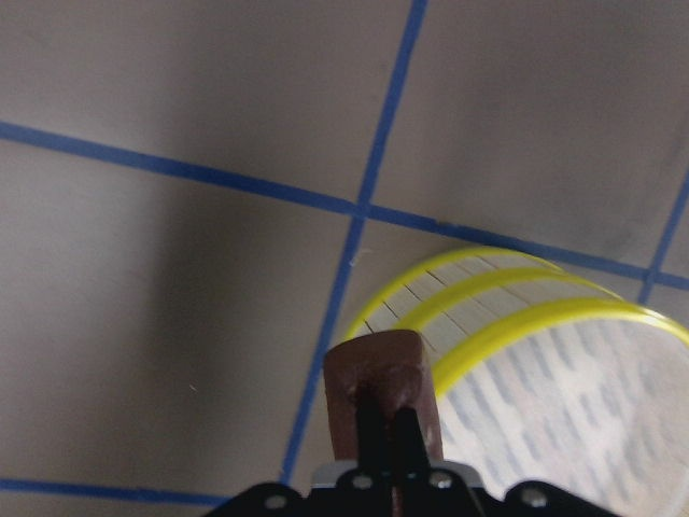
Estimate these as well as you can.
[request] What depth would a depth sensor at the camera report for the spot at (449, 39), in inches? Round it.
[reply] 12 in
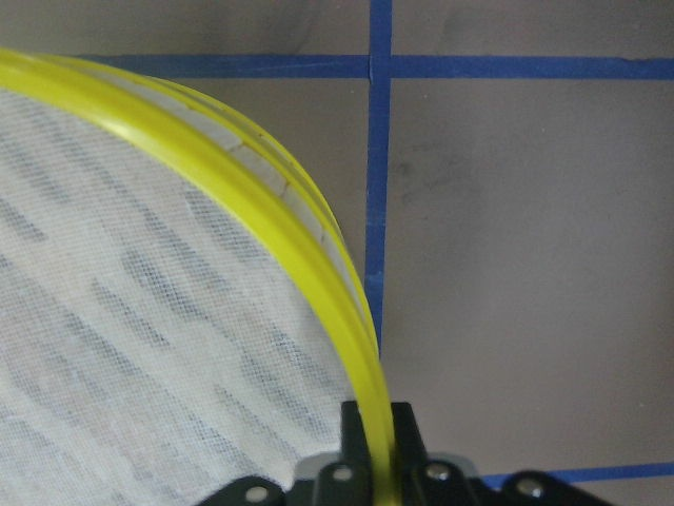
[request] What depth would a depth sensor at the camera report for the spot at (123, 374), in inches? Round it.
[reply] 7 in
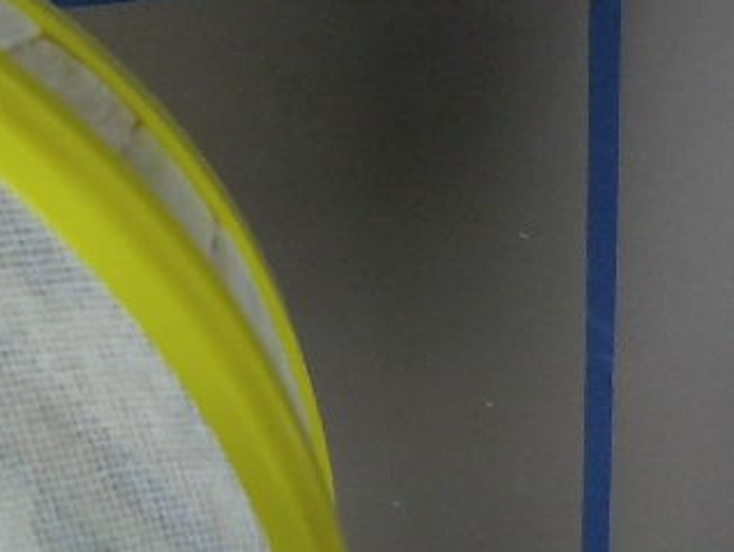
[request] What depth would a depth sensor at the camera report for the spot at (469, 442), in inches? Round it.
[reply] 15 in
